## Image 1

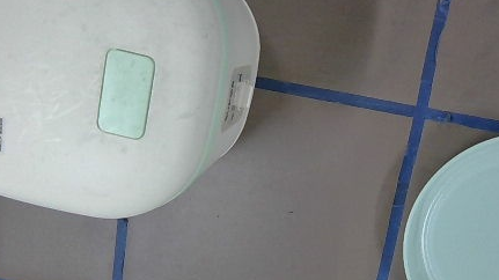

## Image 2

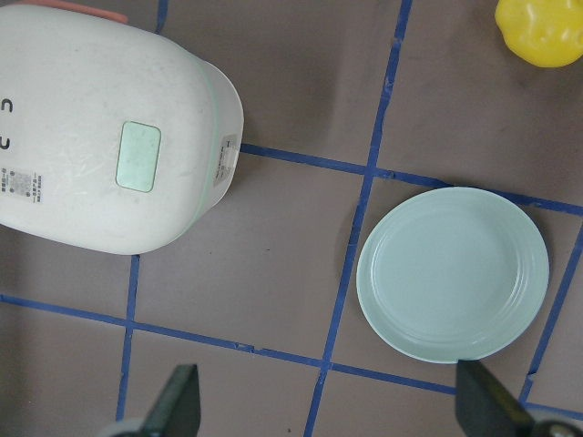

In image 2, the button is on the left.
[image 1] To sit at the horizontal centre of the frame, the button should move right.
